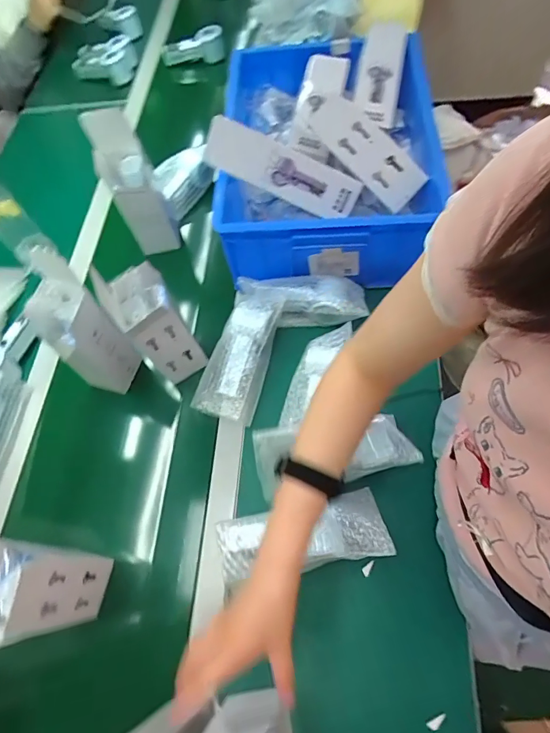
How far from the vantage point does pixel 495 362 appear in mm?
262

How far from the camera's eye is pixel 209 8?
126.3 centimetres

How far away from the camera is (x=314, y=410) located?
15.59 inches

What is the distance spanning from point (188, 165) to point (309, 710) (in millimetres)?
927

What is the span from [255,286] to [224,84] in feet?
2.760

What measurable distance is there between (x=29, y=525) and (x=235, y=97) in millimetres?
993

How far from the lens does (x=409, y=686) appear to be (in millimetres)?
486

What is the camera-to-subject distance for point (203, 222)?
2.979 feet

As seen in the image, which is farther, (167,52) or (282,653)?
(167,52)

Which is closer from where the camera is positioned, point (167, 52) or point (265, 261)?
point (265, 261)

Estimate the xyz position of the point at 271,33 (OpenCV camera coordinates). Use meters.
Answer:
(-0.008, -0.719, 0.912)

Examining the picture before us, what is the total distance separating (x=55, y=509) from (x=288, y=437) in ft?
2.450

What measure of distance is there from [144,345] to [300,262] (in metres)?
0.279

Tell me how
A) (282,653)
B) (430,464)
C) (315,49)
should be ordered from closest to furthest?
1. (282,653)
2. (430,464)
3. (315,49)

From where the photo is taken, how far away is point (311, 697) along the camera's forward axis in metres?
0.489

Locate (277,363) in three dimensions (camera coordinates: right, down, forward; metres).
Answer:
(0.005, -0.005, 0.749)

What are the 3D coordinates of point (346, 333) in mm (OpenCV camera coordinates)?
(106, -49, 618)

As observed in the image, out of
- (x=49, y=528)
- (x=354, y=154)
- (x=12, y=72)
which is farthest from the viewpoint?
(x=12, y=72)

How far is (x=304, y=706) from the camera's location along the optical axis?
485mm

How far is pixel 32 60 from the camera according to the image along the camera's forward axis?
1.128 m

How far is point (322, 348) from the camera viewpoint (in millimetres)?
619

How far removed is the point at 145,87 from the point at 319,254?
85.8 centimetres

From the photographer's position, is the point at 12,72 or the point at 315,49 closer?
the point at 315,49
